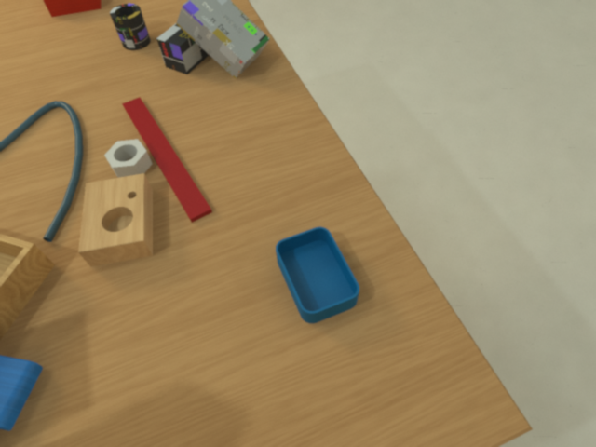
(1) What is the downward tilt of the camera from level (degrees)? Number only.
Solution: 55
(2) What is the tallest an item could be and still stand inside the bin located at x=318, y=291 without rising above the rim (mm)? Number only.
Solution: 16
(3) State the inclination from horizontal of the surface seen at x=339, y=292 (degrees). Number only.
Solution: 0
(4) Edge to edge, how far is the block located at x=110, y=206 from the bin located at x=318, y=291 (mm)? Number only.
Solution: 98
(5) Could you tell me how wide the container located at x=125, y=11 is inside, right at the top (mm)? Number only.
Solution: 24
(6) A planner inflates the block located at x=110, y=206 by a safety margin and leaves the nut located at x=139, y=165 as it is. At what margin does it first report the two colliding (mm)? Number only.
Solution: 16
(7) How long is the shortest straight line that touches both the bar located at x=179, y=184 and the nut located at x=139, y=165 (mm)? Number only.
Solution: 3
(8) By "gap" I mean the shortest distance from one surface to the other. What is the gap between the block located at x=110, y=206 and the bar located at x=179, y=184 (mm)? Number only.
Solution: 15
